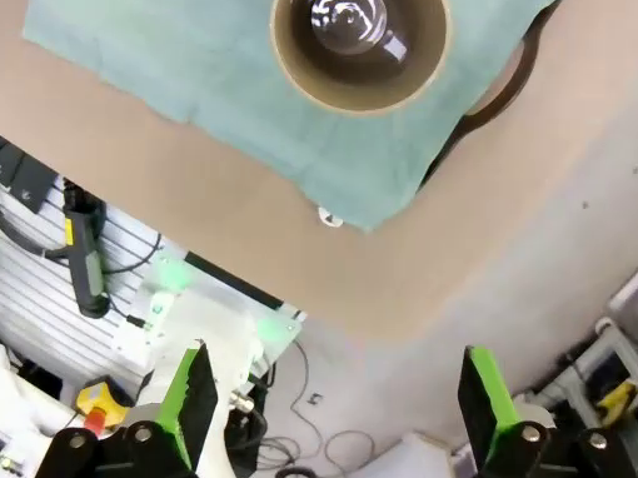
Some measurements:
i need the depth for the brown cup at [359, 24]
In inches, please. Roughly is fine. 12 inches.
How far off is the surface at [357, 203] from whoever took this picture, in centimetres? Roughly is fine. It's about 40 centimetres away.
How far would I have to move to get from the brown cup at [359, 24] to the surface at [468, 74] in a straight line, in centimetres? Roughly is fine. Straight line: 10 centimetres.
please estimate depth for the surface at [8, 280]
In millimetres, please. Close to 660 millimetres.
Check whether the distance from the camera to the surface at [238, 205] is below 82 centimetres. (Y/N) Y
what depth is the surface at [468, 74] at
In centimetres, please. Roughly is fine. Roughly 35 centimetres.
